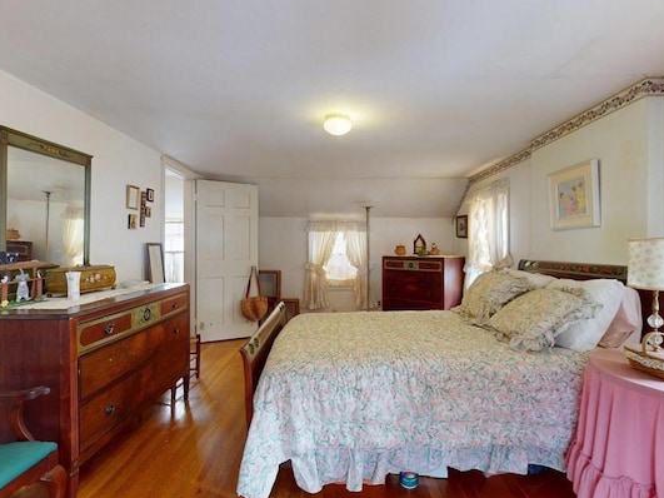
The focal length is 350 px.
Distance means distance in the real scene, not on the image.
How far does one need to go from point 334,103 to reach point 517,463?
2327 millimetres

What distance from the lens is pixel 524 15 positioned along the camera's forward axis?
1364mm

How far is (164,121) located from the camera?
2.69 meters

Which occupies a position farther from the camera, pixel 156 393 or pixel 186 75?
pixel 156 393

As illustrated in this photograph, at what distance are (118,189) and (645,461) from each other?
3633mm

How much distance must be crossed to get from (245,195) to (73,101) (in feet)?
7.88

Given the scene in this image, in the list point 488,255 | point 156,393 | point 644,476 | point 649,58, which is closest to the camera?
point 644,476

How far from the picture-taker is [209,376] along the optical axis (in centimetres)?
336

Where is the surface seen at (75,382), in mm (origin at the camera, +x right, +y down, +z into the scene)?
(-1156, 603, 1642)

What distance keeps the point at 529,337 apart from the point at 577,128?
1707mm

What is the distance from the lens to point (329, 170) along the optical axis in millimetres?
4225

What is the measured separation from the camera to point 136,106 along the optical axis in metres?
2.41

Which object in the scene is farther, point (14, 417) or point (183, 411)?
point (183, 411)

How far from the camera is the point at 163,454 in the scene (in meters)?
2.12

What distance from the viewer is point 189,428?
2415 millimetres

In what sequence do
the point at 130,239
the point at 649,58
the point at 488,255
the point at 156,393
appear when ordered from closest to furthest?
1. the point at 649,58
2. the point at 156,393
3. the point at 130,239
4. the point at 488,255

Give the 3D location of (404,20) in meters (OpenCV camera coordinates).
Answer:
(0.30, -0.94, 1.41)

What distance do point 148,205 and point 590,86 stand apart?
142 inches

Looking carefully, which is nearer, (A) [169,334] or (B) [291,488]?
(B) [291,488]

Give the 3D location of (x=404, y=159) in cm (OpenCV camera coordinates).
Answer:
(80, -97, 373)

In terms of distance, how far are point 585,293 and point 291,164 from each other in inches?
120

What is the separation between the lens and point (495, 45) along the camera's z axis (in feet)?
5.17

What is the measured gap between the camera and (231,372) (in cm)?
342
